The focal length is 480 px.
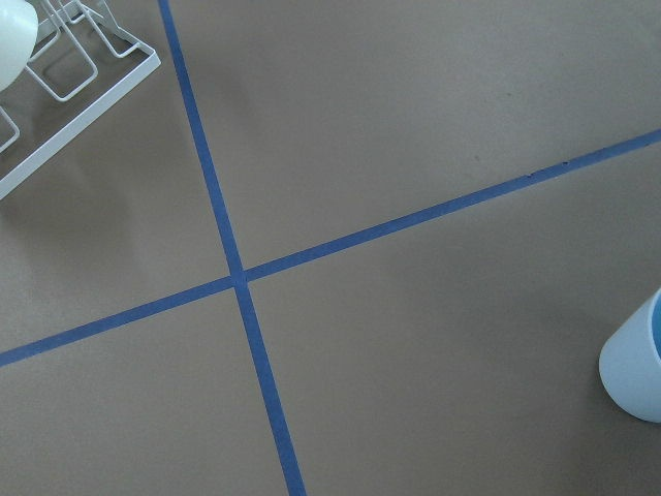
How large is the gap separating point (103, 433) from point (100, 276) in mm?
114

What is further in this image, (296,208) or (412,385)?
(296,208)

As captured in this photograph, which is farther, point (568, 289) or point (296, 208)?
point (296, 208)

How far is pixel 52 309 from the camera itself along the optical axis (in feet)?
1.163

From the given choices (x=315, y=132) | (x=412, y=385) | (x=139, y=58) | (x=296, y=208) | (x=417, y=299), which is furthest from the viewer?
(x=139, y=58)

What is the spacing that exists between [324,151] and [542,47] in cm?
21.9

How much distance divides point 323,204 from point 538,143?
17.8 centimetres

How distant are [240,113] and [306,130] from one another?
0.206 feet

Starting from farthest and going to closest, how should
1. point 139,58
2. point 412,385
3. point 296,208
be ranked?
point 139,58
point 296,208
point 412,385

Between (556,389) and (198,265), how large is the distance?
0.260m

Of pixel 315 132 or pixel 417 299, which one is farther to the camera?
pixel 315 132

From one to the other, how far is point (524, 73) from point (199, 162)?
287 mm

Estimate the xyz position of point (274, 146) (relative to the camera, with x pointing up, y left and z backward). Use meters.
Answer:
(0.087, 0.048, -0.401)

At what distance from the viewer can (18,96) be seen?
1.446 ft

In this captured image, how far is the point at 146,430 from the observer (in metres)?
0.314

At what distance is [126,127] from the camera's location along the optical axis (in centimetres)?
42.2

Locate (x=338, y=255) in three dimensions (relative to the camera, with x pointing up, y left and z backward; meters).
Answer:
(-0.004, -0.005, -0.355)

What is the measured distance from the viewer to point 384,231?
1.182 feet

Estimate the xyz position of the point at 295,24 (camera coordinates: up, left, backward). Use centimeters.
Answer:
(21.7, 3.4, -46.0)

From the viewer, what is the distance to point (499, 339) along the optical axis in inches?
12.64

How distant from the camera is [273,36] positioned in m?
0.455

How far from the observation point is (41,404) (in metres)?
0.326

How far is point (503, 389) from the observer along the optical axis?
30.8 cm
